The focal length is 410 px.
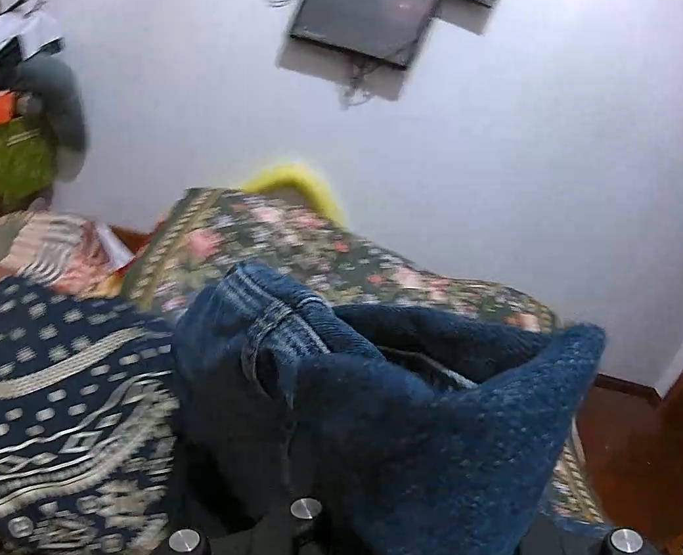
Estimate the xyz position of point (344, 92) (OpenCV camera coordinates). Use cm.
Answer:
(-0.9, -58.8, 119.5)

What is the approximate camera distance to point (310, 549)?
0.065 m

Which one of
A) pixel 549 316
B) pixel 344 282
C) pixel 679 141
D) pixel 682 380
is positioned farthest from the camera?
pixel 682 380

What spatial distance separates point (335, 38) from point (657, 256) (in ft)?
5.107

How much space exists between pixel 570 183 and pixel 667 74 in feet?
2.157

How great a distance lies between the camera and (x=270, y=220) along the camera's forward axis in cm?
62.7

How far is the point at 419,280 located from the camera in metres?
0.671

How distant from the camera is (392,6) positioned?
0.994 m

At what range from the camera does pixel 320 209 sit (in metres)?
1.351

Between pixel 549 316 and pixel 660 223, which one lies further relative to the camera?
pixel 660 223

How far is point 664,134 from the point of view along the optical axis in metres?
1.137

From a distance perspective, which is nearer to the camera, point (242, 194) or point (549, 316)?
point (242, 194)

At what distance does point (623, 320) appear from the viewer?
153.5 centimetres

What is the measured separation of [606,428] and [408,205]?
129.2 centimetres

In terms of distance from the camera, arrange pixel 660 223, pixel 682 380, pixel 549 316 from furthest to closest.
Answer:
pixel 682 380
pixel 660 223
pixel 549 316

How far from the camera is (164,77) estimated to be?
1.158m

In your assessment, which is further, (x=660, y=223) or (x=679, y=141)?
(x=660, y=223)

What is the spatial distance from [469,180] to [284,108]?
662 mm

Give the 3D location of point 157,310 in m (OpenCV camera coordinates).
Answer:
(-0.212, 0.032, 0.429)

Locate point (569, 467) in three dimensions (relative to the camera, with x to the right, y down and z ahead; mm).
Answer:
(337, 281, 487)

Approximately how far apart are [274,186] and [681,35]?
5.504 feet

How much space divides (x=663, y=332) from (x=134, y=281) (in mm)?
2183

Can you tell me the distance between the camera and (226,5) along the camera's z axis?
3.473ft
